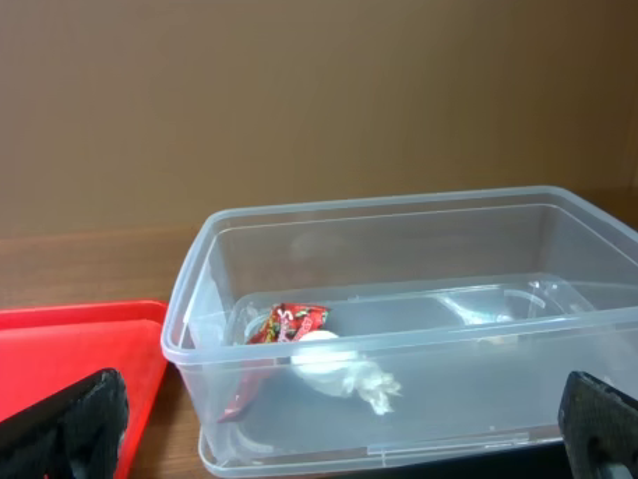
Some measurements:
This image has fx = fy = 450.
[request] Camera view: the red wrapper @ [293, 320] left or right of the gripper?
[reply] left
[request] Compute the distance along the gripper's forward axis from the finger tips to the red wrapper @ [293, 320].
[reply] 24.7 centimetres
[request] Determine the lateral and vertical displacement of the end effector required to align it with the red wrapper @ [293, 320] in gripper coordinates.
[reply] 4.4 centimetres left, 16.3 centimetres down
